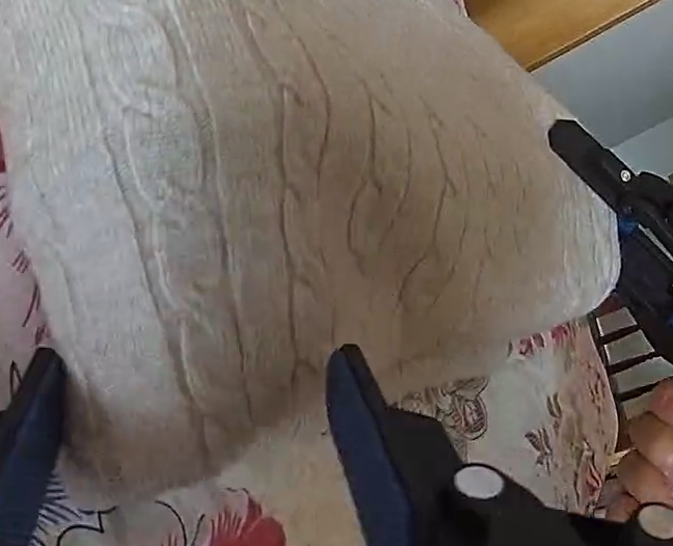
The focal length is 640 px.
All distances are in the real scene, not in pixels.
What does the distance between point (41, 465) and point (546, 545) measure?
7.6cm

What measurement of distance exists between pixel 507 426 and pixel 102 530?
246 millimetres

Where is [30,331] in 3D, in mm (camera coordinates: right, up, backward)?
(-63, -13, -121)

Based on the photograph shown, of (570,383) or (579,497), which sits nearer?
(579,497)

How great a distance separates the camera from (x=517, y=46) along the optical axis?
5.172ft

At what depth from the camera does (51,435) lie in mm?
97

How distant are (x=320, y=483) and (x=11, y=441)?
0.118 metres

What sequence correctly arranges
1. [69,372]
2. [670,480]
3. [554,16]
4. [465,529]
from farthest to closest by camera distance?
[554,16] → [670,480] → [69,372] → [465,529]

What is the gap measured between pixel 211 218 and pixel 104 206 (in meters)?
0.019

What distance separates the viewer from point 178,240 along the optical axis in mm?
108

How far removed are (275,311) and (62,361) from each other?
40 mm

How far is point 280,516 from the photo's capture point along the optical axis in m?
0.170

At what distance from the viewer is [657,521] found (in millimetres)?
76

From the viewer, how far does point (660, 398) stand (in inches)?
10.13

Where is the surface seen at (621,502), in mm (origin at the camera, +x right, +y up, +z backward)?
(134, -105, -258)

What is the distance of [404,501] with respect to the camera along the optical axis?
0.083 metres

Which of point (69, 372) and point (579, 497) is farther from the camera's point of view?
point (579, 497)

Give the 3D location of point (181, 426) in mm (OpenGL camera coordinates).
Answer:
(-27, -28, -111)

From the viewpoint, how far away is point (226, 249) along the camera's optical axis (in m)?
0.113

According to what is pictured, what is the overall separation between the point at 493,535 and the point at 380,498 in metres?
0.020

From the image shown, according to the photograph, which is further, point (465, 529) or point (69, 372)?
point (69, 372)

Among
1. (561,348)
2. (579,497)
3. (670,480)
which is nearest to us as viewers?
(670,480)

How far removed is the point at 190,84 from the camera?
0.364 feet
